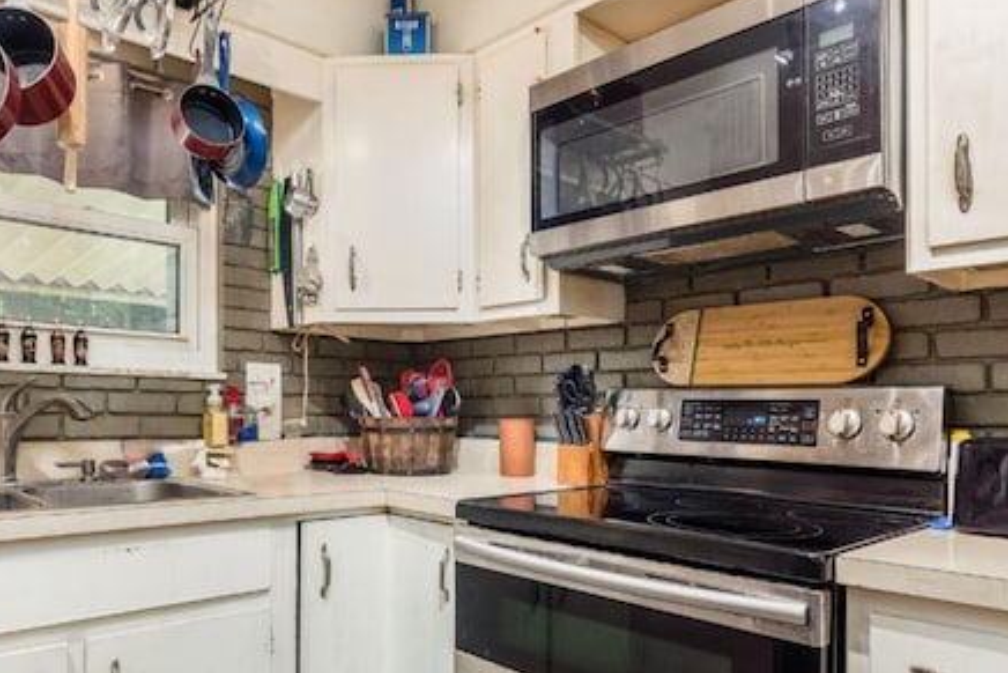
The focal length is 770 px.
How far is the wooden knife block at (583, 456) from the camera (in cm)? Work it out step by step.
Edges: (593, 411), (593, 486)
Physical span ≈ 19.9 cm
Span in pixels = 486 - 411 = 75 px
Depth = focal length · physical span / span in pixels = 770 · 19.9 / 75 = 204.3 cm
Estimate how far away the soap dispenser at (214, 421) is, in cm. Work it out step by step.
Edges: (214, 384), (216, 449)
Physical span ≈ 18.9 cm
Span in pixels = √((216 - 214)² + (449 - 384)²) = 65 px
Depth = focal length · physical span / span in pixels = 770 · 18.9 / 65 = 223.9 cm
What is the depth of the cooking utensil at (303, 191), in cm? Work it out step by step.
Edges: (304, 168), (303, 220)
Physical span ≈ 15.8 cm
Span in pixels = √((304 - 303)² + (220 - 168)²) = 52 px
Depth = focal length · physical span / span in pixels = 770 · 15.8 / 52 = 234.0 cm
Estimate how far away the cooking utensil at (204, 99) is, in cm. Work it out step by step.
Edges: (203, 22), (237, 150)
Physical span ≈ 32.9 cm
Span in pixels = √((237 - 203)² + (150 - 22)²) = 132 px
Depth = focal length · physical span / span in pixels = 770 · 32.9 / 132 = 191.9 cm
